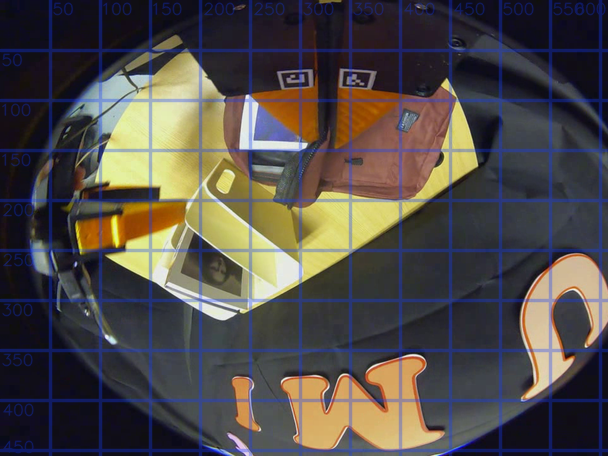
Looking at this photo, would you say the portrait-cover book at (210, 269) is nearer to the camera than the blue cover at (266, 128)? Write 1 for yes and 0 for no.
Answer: 0
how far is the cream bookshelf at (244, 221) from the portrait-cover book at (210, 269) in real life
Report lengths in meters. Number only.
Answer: 0.134
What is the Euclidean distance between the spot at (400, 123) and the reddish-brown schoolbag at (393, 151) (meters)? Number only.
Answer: 0.061
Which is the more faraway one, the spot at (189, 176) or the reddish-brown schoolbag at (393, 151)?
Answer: spot at (189, 176)
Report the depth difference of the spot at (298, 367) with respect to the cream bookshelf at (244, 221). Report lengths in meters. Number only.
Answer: 0.068
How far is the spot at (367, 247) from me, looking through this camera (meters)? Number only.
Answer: 0.541
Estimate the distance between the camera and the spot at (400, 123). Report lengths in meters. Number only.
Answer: 0.272
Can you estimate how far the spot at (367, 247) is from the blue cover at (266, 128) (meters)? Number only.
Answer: 0.424
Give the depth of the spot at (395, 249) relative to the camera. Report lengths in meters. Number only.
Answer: 0.461
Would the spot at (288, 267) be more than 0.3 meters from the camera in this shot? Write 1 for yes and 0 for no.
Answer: 1
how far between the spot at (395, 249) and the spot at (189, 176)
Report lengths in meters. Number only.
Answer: 0.533
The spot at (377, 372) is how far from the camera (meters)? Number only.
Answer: 0.265
